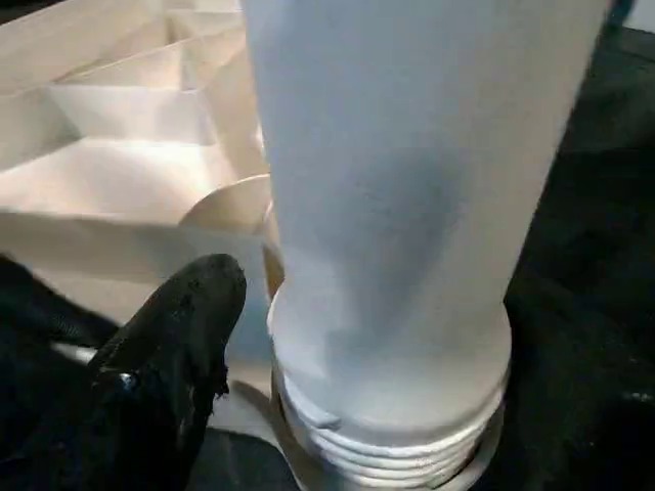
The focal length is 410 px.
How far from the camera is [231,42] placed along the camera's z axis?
31.2cm

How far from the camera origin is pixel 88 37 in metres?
0.359

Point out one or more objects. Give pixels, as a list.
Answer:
- leg [409, 204]
